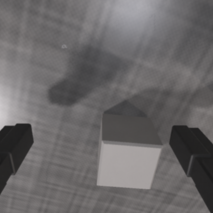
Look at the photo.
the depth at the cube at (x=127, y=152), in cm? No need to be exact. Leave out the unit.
10

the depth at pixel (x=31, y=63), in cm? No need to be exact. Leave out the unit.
12

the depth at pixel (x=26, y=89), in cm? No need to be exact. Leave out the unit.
12

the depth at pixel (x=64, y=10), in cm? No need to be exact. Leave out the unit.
10

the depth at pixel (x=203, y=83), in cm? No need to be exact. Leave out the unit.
12

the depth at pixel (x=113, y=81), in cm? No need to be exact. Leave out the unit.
12

